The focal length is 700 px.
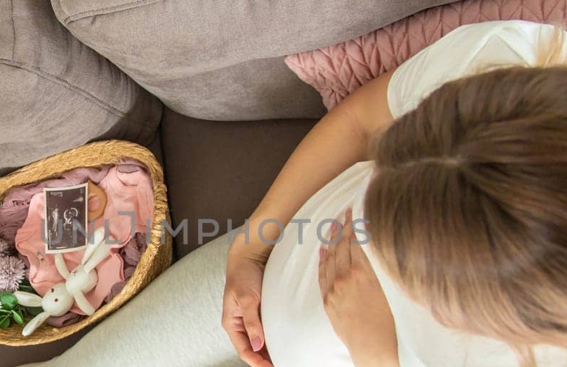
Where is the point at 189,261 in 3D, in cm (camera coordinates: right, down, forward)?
(-16, 13, 114)

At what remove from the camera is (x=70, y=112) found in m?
1.20

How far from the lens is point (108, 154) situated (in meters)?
1.34

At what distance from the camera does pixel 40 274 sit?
4.43 feet

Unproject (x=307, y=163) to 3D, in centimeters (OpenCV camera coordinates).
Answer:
(3, -3, 101)

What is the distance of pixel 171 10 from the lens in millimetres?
1016

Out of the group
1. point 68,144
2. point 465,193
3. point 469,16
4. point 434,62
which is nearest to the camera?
point 465,193

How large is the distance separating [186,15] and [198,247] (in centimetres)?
44

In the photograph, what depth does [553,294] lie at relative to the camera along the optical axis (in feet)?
1.83

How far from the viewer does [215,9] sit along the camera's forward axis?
101 centimetres

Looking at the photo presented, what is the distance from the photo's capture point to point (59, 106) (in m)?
1.17

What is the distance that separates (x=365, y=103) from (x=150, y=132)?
1.98ft

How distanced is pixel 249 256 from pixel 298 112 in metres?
0.37

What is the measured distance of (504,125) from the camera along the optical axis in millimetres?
569

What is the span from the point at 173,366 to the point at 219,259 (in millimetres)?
199

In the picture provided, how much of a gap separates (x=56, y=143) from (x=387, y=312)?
29.4 inches

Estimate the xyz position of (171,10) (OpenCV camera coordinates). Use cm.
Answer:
(-16, -25, 102)

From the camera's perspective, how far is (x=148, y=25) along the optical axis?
1.03 metres

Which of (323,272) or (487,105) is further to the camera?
(323,272)

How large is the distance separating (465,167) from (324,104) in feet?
2.11

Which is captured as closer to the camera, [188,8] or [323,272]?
[323,272]

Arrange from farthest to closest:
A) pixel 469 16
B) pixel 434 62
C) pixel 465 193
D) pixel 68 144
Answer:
pixel 68 144
pixel 469 16
pixel 434 62
pixel 465 193

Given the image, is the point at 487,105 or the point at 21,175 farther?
the point at 21,175
